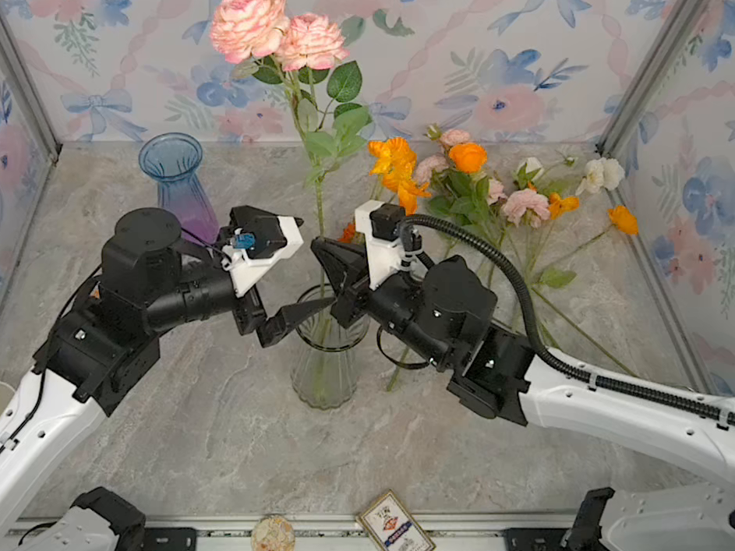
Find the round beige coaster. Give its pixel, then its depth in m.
(273, 538), 0.775 m
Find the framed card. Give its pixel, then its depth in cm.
(399, 536), 76.2 cm
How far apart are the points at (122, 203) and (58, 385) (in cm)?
69.5
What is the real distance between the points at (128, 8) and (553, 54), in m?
0.787
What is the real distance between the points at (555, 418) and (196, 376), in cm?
55.4
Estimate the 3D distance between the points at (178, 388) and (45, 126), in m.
0.634
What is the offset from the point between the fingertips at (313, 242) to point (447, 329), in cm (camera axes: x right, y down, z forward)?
12.5, 7.5, -14.7
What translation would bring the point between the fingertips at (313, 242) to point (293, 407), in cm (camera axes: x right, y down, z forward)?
-2.6, 26.1, 17.3
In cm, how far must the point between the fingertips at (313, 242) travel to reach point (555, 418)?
31.8
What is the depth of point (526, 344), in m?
0.585
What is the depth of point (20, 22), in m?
1.035
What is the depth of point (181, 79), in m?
1.140
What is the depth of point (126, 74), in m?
1.131
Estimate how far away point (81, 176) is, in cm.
118.8
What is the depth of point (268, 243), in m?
0.508
